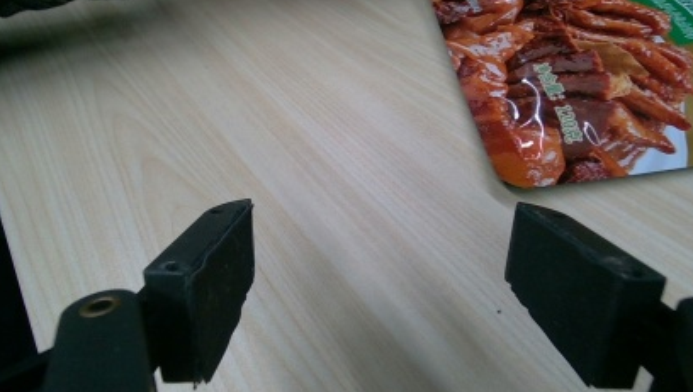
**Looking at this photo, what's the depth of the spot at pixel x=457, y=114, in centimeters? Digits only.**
17.5

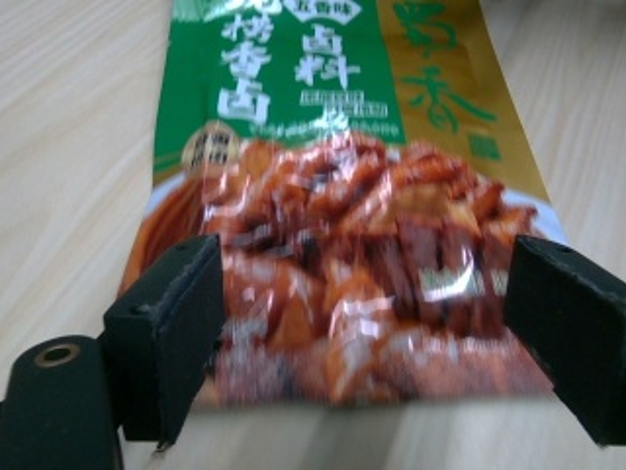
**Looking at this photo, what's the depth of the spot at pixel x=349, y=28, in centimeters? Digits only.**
20.7

